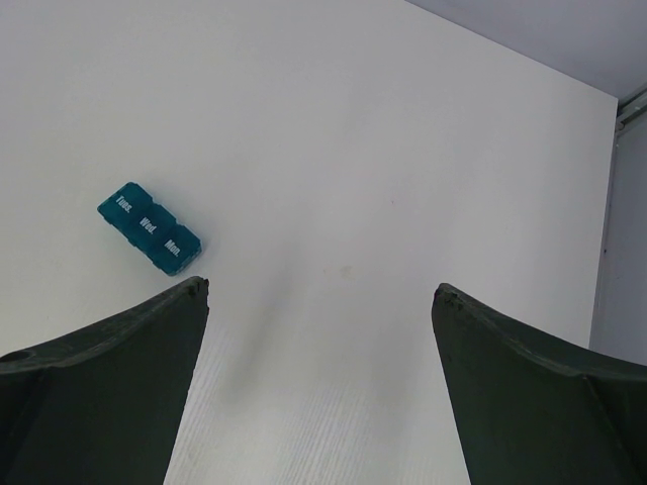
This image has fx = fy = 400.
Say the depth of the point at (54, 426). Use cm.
~6.8 centimetres.
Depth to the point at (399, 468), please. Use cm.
~33.1 centimetres.
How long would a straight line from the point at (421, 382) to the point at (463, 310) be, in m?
~0.269 metres.
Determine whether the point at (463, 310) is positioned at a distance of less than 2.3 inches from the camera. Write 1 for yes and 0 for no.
0
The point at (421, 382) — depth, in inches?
~14.0 inches.
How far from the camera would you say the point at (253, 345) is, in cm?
~34.1 centimetres.
